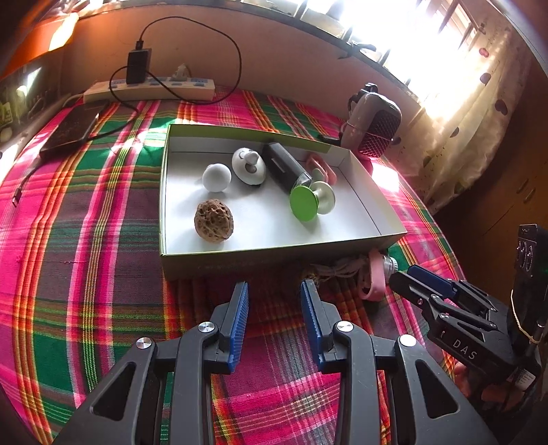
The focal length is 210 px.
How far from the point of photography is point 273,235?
0.585 feet

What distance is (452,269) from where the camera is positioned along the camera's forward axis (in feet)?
0.918

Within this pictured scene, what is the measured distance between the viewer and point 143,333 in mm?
100

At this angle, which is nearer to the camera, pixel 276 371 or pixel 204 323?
pixel 204 323

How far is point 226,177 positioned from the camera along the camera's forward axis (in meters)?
0.175

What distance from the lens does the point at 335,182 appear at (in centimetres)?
26.9

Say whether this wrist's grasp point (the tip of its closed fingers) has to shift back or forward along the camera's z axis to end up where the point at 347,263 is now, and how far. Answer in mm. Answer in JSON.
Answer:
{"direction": "forward", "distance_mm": 46}

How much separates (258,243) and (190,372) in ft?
0.397

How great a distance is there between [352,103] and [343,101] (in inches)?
7.48

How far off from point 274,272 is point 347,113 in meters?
0.570

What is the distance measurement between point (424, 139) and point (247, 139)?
70.7 cm

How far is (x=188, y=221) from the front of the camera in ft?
0.510

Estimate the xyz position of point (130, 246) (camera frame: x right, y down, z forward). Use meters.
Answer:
(-0.104, 0.010, 0.127)

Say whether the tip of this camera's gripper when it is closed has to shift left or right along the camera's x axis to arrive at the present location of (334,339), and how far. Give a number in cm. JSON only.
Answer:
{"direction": "right", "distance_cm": 2.5}

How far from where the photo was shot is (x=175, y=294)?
4.83 inches

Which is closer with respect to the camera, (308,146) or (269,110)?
(308,146)

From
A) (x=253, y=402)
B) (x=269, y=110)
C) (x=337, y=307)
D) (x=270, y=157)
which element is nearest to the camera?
(x=253, y=402)

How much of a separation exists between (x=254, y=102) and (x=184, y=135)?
262 millimetres

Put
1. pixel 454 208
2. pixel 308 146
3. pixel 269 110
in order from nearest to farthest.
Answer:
pixel 308 146, pixel 269 110, pixel 454 208

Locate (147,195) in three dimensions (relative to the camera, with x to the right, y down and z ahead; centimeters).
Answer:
(-10.9, -3.2, 15.6)

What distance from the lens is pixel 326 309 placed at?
0.091 m

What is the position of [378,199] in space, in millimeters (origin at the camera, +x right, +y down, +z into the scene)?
(131, -42, 240)

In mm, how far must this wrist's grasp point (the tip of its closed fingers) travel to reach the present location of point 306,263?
29

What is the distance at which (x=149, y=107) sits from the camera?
0.246 metres

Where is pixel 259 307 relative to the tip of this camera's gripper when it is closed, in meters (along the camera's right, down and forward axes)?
(-0.009, 0.017, 0.008)

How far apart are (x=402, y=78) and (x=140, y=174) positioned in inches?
29.29

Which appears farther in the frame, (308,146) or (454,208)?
(454,208)
